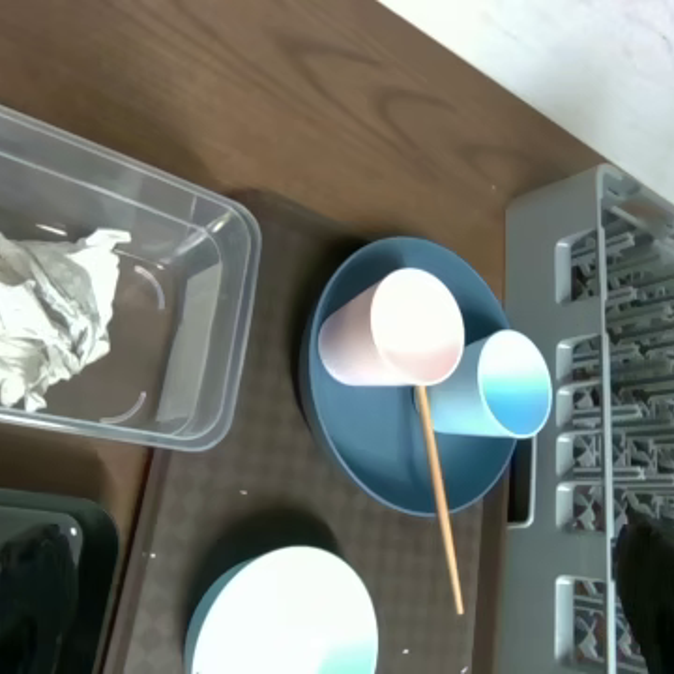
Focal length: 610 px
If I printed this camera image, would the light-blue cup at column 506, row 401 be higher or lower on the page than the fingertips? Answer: The light-blue cup at column 506, row 401 is higher in the camera image.
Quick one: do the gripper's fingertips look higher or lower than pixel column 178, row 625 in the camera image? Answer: In the camera image, the gripper's fingertips appear higher than pixel column 178, row 625.
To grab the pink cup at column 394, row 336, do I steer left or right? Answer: Right for the pink cup at column 394, row 336.
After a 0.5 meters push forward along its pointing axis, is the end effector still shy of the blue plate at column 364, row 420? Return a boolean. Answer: False
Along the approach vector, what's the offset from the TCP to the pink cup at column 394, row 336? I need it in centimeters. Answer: I'd say 27.6 centimeters.
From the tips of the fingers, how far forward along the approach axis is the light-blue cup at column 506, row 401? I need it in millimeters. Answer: 313 millimeters ahead.
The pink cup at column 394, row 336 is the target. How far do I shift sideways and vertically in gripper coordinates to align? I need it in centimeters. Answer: The sideways and vertical offset from the gripper's axis to the pink cup at column 394, row 336 is 3.3 centimeters right and 9.6 centimeters down.
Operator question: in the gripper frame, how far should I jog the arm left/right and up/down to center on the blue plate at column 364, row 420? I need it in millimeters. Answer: The in-plane displacement from the gripper axis to the blue plate at column 364, row 420 amounts to 17 millimeters right and 184 millimeters down.
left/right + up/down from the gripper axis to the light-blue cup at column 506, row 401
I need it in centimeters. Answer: The alignment correction needed for the light-blue cup at column 506, row 401 in gripper coordinates is 12.2 centimeters right and 16.7 centimeters down.
